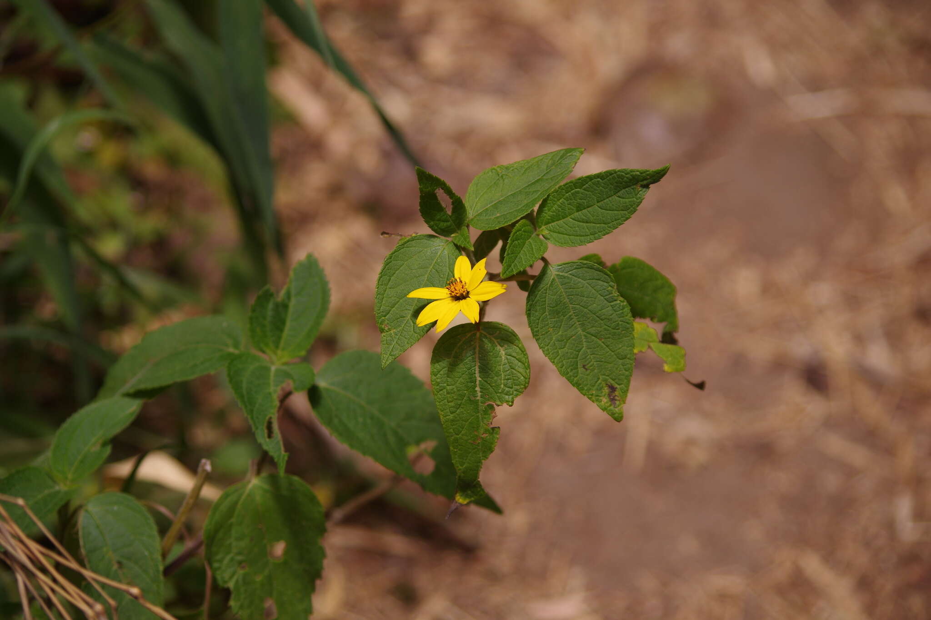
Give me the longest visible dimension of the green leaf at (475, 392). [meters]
~0.044 m.
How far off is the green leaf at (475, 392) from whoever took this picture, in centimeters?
~19.2 cm.
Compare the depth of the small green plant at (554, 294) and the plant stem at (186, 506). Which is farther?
The plant stem.
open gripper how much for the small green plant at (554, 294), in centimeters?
~7.9 cm.
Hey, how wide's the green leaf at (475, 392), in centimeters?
~2.1 cm.
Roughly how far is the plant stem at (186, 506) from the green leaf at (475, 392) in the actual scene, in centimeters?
~10.6 cm.
